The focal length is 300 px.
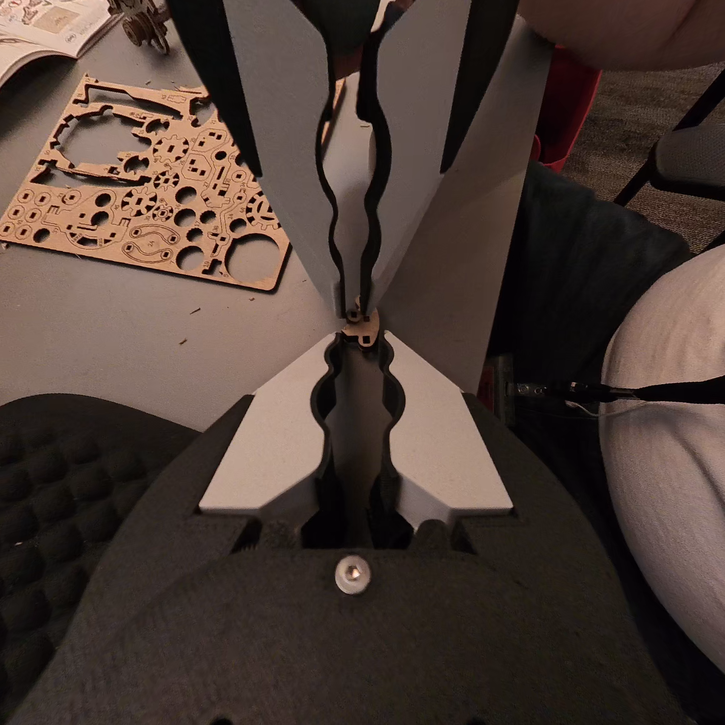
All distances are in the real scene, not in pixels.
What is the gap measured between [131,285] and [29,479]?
0.335ft

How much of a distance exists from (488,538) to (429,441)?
0.025 m

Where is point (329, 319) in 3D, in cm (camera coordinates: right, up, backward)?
(-1.7, 2.2, -15.9)

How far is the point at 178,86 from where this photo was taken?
214mm

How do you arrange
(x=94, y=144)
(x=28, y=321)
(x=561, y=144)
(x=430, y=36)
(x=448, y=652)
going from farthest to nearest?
(x=561, y=144) > (x=94, y=144) > (x=28, y=321) > (x=430, y=36) > (x=448, y=652)

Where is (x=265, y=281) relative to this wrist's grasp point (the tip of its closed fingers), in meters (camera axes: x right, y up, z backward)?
(-0.052, 0.029, -0.011)

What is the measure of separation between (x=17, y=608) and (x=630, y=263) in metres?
0.460

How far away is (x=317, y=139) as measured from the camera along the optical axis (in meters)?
0.097

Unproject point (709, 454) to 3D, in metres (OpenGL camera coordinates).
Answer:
(0.196, -0.052, -0.171)

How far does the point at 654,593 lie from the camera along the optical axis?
0.711 feet

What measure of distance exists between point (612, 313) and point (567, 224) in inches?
3.87

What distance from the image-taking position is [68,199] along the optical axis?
0.186 meters

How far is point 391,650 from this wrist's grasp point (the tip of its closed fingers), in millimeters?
123

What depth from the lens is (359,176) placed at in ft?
0.604

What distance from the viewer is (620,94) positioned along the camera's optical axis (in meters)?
1.104

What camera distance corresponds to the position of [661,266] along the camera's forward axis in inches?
11.37

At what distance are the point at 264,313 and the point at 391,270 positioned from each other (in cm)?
7.3

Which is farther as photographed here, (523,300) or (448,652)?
(523,300)

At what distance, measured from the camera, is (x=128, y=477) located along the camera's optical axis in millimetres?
123

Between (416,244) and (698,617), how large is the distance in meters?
0.279

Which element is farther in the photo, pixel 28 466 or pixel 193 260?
pixel 193 260

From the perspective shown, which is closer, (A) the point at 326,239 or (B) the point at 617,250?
(A) the point at 326,239

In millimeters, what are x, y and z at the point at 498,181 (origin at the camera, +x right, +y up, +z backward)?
(80, 106, -178)

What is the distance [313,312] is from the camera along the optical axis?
0.527 ft

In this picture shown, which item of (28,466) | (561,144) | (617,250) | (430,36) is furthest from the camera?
(561,144)

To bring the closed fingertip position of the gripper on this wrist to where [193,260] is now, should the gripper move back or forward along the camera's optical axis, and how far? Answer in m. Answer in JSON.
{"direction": "forward", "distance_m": 0.021}

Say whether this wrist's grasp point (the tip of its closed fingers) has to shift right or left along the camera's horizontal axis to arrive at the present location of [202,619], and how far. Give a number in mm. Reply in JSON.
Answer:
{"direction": "left", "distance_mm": 23}
